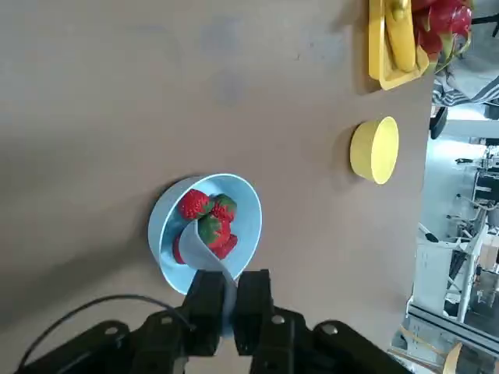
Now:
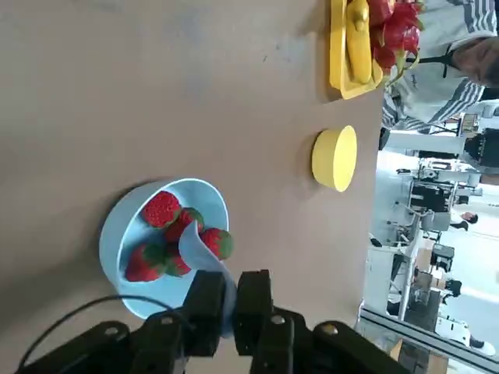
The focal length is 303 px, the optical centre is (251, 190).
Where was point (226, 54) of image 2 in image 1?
[258, 57]
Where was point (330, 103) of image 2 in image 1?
[369, 94]
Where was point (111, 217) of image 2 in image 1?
[157, 208]
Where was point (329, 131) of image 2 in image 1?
[367, 123]
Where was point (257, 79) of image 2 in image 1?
[290, 77]
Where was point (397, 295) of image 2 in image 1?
[457, 295]
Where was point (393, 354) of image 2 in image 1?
[449, 358]
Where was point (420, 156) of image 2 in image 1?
[487, 143]
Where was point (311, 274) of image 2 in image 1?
[350, 266]
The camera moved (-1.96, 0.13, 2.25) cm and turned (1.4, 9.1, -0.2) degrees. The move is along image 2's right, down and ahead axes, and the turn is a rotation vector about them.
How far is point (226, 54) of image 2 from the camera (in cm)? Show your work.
Same point in image 1: (258, 57)
Lens distortion: small
With the camera's turn undone = (258, 57) rotated by (-1.4, -9.1, 0.2) degrees = (210, 65)
Disparity in x = 210 - 226 = -16 px
Pixels from centre = 210 - 251 = -41 px
Depth = (focal length × move right - pixels from centre × move ahead) / disparity = (303 × (-1.96) - (-41) × 2.25) / (-16) = (-593.88 - (-92.25)) / (-16) = -501.63 / (-16) = 31.4 cm
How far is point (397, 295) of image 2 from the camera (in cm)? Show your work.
Same point in image 1: (457, 295)
Lens distortion: small
With the camera's turn undone = (457, 295) rotated by (-1.4, -9.1, 0.2) degrees = (394, 294)
Disparity in x = 394 - 397 = -3 px, too small to triangulate
Depth by eye ≈ 434.9 cm
